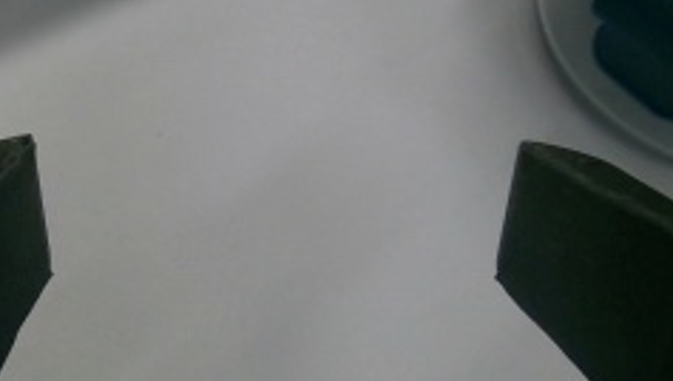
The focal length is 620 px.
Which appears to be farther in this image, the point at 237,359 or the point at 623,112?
the point at 623,112

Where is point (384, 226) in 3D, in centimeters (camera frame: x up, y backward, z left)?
(-1.1, -20.2, -1.4)

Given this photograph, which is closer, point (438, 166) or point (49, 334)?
point (49, 334)

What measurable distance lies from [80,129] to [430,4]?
0.143 metres

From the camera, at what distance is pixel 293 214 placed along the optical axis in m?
0.196

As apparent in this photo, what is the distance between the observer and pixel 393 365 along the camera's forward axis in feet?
0.599

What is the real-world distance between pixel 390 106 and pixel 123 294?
0.369 ft

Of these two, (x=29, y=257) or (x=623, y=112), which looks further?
(x=623, y=112)

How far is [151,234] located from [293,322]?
5.0 cm

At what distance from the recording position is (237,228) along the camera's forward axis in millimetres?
189

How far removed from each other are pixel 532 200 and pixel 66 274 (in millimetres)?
129

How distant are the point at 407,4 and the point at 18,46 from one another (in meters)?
0.147

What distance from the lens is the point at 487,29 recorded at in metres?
0.250

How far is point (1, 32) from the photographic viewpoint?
7.88 inches

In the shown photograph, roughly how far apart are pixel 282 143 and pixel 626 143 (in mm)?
125

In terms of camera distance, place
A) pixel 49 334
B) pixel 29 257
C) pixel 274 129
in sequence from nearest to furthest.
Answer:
pixel 29 257 < pixel 49 334 < pixel 274 129

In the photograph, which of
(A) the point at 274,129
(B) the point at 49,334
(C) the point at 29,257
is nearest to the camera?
(C) the point at 29,257

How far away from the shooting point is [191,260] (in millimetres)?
181

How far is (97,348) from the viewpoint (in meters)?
0.164

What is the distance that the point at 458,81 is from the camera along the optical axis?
235 mm

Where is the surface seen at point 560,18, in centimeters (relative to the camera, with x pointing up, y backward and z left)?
(6.6, -25.2, -8.4)

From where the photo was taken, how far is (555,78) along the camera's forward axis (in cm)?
24.7

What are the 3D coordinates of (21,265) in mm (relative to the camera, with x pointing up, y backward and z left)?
(-12, -88, 48)
